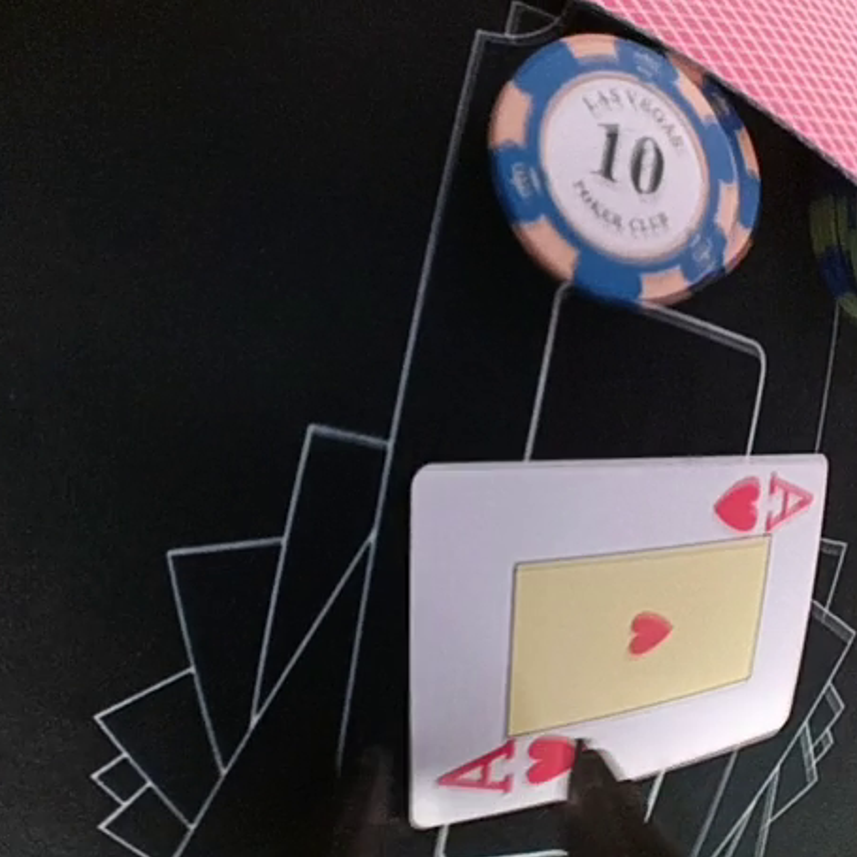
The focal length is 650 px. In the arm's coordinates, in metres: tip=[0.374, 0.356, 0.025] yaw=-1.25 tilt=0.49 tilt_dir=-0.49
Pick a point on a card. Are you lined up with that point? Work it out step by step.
Card: pixel (614, 605)
Where the gripper would land: (463, 760)
Error right in the picture ≈ 0.027 m
Error up in the picture ≈ 0.024 m
Picture right, in the arm's axes = (cos(yaw), sin(yaw)) = (cos(-1.25), sin(-1.25)) = (0.315, -0.949)
Picture up, in the arm's axes = (-sin(yaw), cos(yaw)) = (0.949, 0.315)
Move = error right × picture right + error up × picture up = 0.027 × (0.315, -0.949) + 0.024 × (0.949, 0.315) = (0.031, -0.018) m
Target = tip + move = (0.374, 0.356) + (0.031, -0.018) = (0.405, 0.338) m
Length of the move = √(0.031² + (-0.018)²) = 0.036 m
Lined up (within 0.02 m)? 0.036 ≥ 0.02, so no
